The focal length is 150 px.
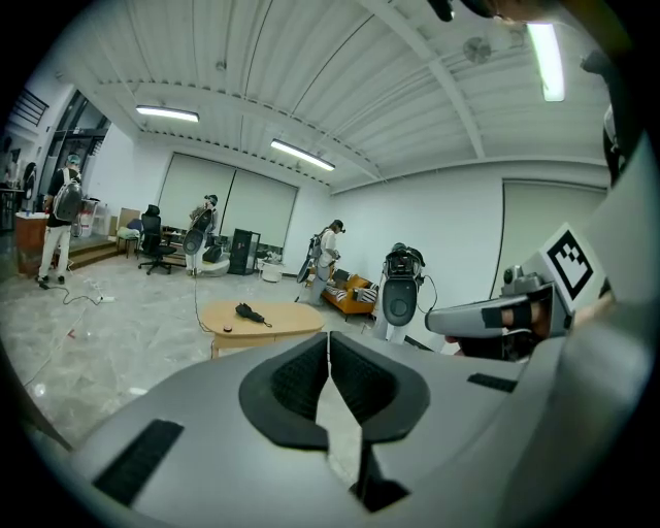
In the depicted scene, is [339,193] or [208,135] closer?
[208,135]

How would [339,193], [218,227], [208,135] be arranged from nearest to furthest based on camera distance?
[208,135] → [218,227] → [339,193]

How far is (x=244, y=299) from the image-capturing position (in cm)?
230.4

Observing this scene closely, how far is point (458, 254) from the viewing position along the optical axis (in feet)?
5.902

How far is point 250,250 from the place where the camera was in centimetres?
355.2

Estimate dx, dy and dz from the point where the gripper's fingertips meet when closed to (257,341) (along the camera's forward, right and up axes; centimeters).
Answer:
(85.2, -50.0, -51.0)

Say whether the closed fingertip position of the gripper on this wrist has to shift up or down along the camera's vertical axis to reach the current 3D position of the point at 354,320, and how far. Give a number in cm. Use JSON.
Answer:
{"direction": "down", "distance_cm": 95.5}

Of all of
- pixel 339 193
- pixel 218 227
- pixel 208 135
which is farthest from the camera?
pixel 339 193

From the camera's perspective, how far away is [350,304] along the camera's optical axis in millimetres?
2400

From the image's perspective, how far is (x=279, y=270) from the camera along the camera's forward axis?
3.657 m

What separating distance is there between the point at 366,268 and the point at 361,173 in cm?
221.9

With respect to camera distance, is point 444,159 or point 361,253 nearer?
point 444,159

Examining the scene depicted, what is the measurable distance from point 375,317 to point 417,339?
0.830m

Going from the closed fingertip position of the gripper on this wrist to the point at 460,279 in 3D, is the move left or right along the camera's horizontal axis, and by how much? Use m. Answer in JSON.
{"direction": "right", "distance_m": 1.782}

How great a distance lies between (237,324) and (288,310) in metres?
0.508

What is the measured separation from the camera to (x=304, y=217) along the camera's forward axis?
4431mm

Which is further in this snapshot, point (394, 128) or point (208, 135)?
point (208, 135)

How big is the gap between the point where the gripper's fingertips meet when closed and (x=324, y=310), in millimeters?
2682

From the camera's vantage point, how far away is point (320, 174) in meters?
3.927

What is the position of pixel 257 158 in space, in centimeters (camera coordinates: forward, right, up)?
(338.6, -181.4, 264.9)

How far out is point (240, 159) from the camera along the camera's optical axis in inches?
126.25

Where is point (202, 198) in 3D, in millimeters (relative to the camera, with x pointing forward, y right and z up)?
(3098, -3098, 1553)

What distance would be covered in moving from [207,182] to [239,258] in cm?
214.2

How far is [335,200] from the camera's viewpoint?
4434 mm

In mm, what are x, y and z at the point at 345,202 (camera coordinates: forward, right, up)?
(4024, 484, 1575)

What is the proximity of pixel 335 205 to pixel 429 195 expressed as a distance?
2.672 meters

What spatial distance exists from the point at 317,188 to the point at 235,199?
2.313 meters
